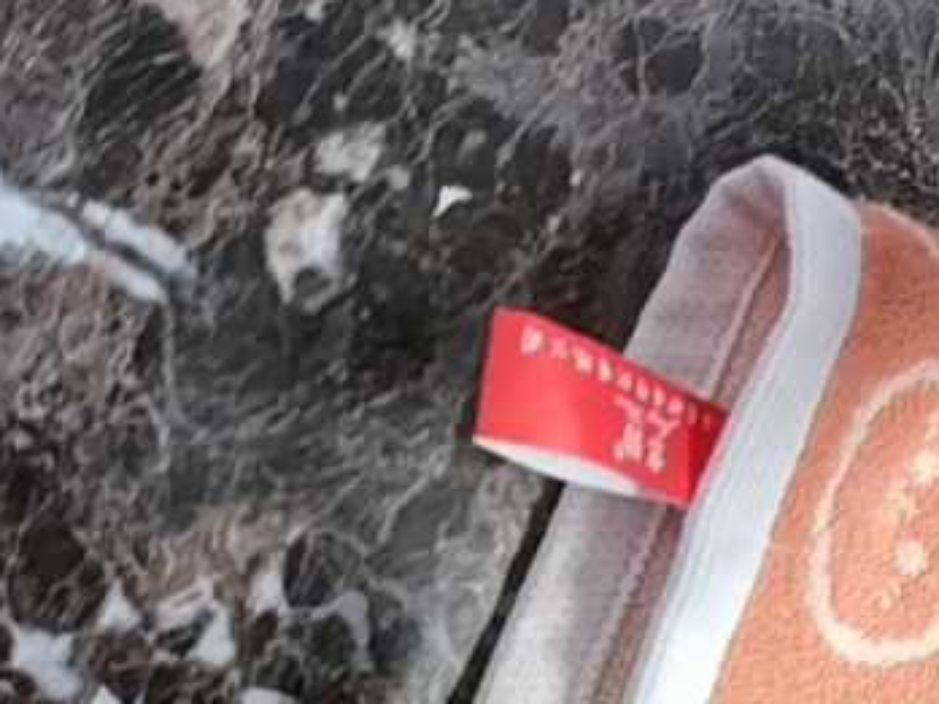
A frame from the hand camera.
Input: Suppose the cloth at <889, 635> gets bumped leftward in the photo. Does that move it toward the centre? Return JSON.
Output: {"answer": "yes"}
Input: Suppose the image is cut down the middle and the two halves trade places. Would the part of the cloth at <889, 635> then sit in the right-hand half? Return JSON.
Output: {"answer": "no"}
